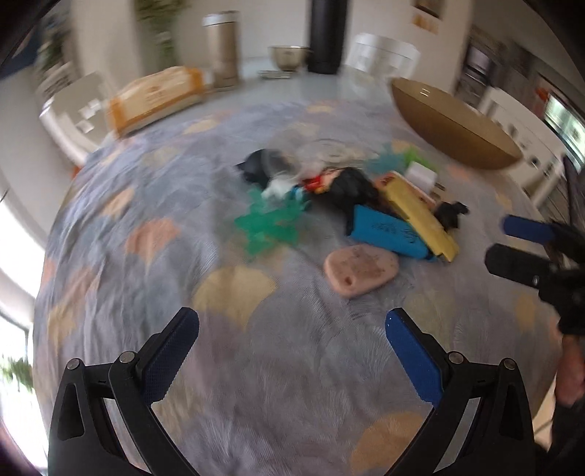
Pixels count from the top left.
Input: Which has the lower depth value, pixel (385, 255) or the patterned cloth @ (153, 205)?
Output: pixel (385, 255)
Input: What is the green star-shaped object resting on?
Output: The grey patterned tablecloth
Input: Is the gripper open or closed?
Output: The gripper is open.
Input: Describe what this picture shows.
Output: A gripper with blue-padded fingers reaches over a table with a grey patterned cover, where a pile of small colourful objects lies near a brown bowl.
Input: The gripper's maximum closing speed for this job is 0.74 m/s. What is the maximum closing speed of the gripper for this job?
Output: The maximum closing speed is 0.74 m/s.
